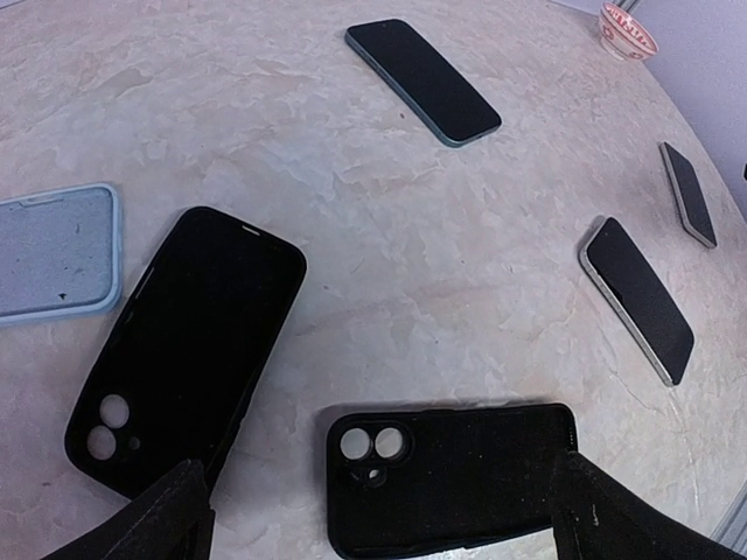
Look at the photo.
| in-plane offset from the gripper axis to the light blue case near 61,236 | 17.7 cm left, 2.8 cm up |
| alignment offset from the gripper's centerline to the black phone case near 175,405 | 9.5 cm left, 4.2 cm down |
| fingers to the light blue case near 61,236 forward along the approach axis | 11.5 cm |
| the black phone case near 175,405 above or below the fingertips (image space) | above |
